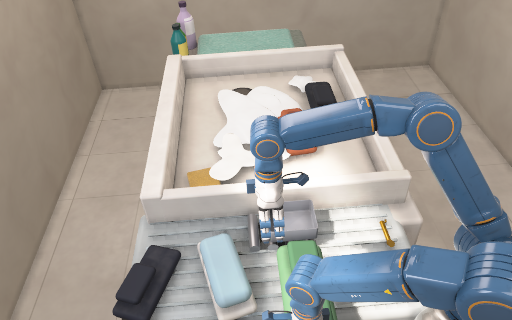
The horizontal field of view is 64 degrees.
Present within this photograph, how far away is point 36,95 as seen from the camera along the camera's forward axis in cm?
255.6

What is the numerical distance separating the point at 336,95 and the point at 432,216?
3.413 feet

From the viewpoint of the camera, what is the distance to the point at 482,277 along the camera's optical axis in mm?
513

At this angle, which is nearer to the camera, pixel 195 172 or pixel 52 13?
pixel 195 172

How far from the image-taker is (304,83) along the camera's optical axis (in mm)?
2092

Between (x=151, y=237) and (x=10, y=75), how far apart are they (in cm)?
150.0

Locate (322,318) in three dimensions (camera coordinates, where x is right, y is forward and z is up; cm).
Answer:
(13.2, 81.8, -31.5)

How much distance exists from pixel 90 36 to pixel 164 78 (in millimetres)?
1842

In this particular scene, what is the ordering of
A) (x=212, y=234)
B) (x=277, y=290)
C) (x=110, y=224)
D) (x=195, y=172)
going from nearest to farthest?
(x=277, y=290), (x=212, y=234), (x=195, y=172), (x=110, y=224)

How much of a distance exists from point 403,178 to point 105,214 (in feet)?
6.264

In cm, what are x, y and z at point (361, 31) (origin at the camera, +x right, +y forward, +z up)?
(92.3, 359.4, 112.4)

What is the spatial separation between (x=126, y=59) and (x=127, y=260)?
1970 mm

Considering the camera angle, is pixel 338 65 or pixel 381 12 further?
pixel 381 12

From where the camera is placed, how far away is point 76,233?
2507 mm

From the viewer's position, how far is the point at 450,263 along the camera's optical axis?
0.558 metres

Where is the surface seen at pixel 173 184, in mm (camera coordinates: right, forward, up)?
(-328, 1632, -97)

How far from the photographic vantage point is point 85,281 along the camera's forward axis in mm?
2248

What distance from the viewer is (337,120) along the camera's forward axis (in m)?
0.763

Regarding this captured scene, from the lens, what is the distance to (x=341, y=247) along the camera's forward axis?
1.375m

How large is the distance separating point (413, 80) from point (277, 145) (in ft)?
10.675

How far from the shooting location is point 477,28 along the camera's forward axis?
303.7cm

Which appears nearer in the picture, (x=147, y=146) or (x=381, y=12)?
(x=147, y=146)

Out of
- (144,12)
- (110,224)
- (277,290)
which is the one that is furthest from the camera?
(144,12)
